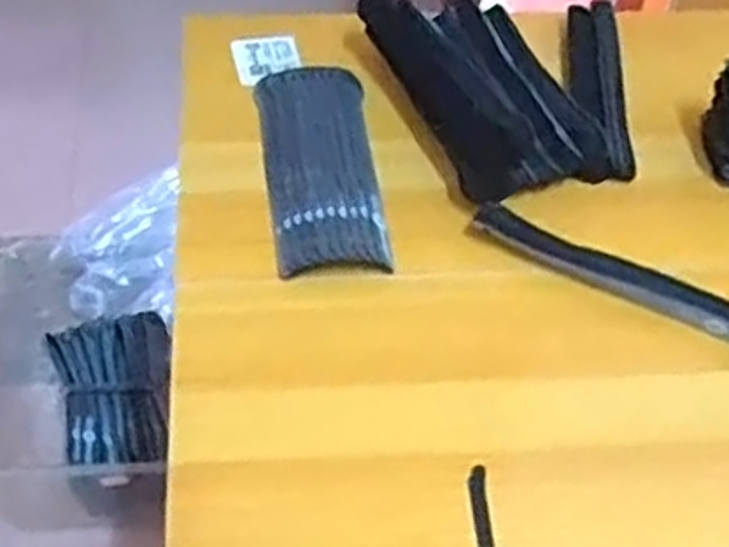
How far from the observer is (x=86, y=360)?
3.612 ft

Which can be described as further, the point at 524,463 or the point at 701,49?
the point at 701,49

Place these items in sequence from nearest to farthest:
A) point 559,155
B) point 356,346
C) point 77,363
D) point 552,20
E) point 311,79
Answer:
point 356,346 → point 559,155 → point 311,79 → point 552,20 → point 77,363

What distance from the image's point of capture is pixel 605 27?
80.7 cm

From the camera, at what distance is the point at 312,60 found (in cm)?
79.4

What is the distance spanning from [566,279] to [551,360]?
0.050 meters

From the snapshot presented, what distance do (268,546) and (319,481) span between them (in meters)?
0.044

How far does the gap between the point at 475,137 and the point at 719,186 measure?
0.187 metres

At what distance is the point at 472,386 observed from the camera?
23.82 inches

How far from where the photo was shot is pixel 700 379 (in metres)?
0.610

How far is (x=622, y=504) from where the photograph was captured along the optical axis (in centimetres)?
53.8

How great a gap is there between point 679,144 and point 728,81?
0.062 m

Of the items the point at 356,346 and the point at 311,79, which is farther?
the point at 311,79

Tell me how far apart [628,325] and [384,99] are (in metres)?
0.248

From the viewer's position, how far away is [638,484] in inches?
21.65

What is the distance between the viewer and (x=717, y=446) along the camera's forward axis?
0.571m

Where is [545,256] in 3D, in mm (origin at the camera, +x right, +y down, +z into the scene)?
(110, -10, 635)

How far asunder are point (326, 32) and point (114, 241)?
1.511 feet

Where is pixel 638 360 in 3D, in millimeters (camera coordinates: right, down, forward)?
(163, 52, 621)

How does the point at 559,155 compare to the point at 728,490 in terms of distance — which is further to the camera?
the point at 559,155

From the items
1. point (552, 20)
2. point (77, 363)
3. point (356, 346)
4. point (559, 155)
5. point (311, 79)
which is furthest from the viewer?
point (77, 363)

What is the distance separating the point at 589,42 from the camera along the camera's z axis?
79.6cm

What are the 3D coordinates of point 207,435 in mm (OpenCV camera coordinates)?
(-84, 87, 552)
